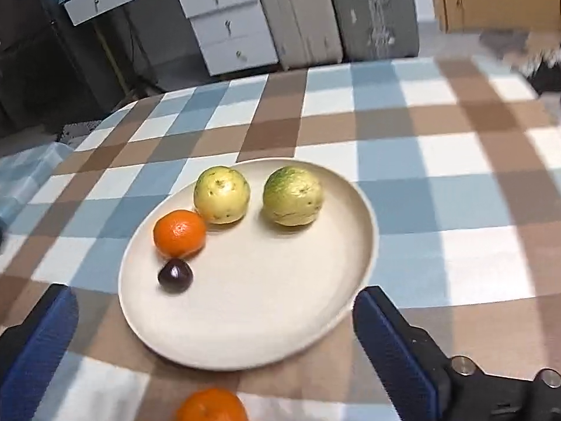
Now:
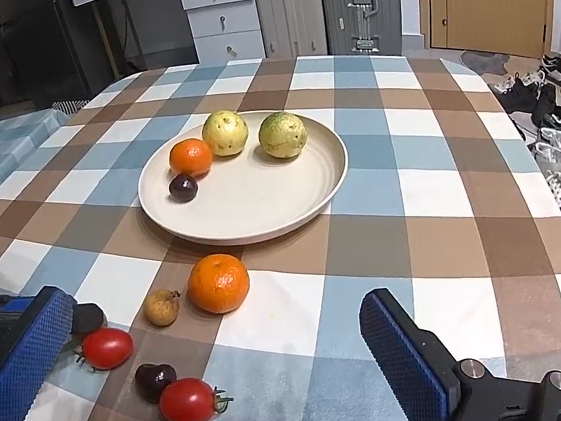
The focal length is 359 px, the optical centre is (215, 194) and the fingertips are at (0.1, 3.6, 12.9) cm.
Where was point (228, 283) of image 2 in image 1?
out of view
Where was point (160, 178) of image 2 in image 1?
[148, 257]
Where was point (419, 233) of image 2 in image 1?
[467, 330]
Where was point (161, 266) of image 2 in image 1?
[149, 382]
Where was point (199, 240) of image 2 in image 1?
[190, 365]
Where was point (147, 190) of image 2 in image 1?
[131, 278]
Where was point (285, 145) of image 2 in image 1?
[295, 215]
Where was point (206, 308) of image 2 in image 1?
out of view
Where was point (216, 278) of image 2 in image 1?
out of view
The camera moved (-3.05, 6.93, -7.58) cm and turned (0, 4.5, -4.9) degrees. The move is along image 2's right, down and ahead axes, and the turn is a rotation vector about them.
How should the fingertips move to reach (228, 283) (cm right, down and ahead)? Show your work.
In image 1: out of view, so can't triangulate
Depth ≈ 23.9 cm
Right of the camera = (x - centre x) * depth / focal length = (228 - 215) * 23.9 / 359 = 0.9 cm
Down from the camera = (y - centre y) * depth / focal length = (283 - 194) * 23.9 / 359 = 5.9 cm
Offset = (right, down, depth) - fingertips = (0.9, 5.9, 23.9) - (0.1, 3.6, 12.9) = (0.8, 2.3, 11.0) cm
Between the fingers? no
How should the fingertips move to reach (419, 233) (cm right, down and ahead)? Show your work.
In image 1: (467, 330)
Lens distortion: too large to triangulate
Depth ≈ 26.7 cm
Right of the camera ≈ 17.2 cm
Down from the camera ≈ 3.2 cm
Offset = (right, down, depth) - fingertips = (17.2, 3.2, 26.7) - (0.1, 3.6, 12.9) = (17.1, -0.4, 13.8) cm
Between the fingers? no
